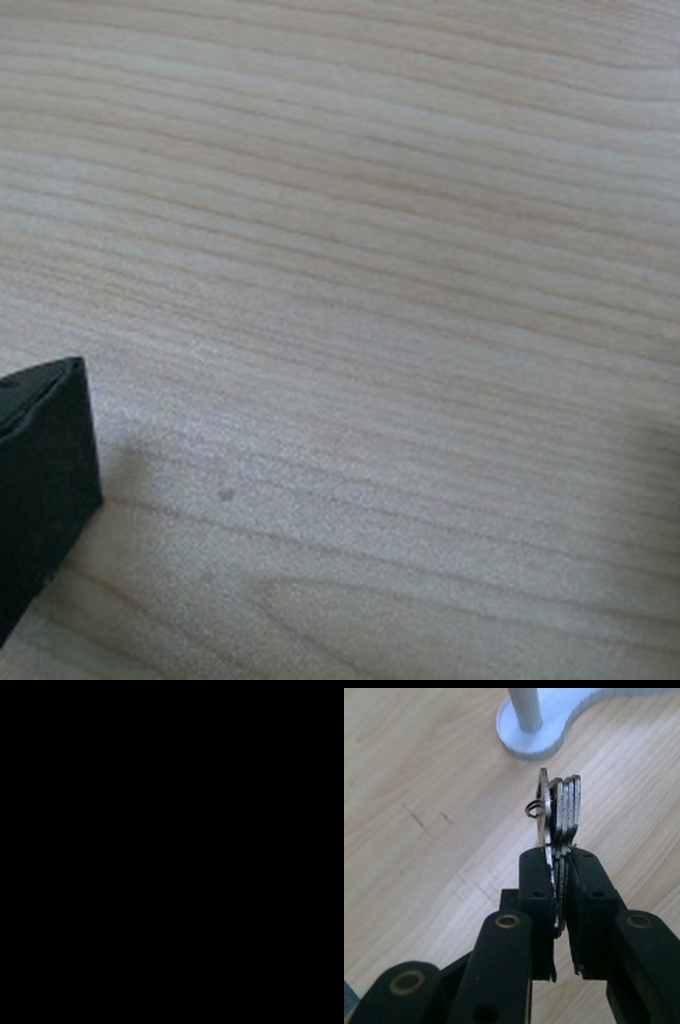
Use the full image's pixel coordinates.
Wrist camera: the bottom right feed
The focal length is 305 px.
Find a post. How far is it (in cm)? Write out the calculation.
Pixel: (525, 709)
Opposite edges: (515, 711), (539, 707)
Span in the image = √((539 - 515)² + (711 - 707)²) = 24 px
Real span ≈ 1.8 cm
Distance from the camera = focal length · real span / span in the image = 305 · 1.8 / 24 = 22.9 cm
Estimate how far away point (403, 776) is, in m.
0.28
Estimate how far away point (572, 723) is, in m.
0.26
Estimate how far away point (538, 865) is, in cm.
9.6
